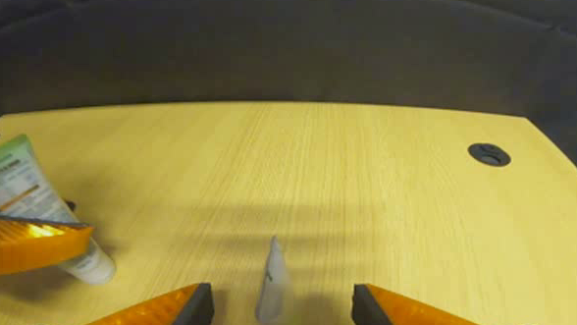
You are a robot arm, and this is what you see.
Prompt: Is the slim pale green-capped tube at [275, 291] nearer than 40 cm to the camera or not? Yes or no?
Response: Yes.

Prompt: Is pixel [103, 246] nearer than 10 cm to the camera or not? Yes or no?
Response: No.

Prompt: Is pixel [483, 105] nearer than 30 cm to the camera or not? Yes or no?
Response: No.

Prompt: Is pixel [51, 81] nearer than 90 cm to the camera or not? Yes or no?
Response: Yes.

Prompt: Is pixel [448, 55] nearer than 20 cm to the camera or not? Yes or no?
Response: No.

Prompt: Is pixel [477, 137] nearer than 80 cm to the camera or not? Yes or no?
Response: Yes.

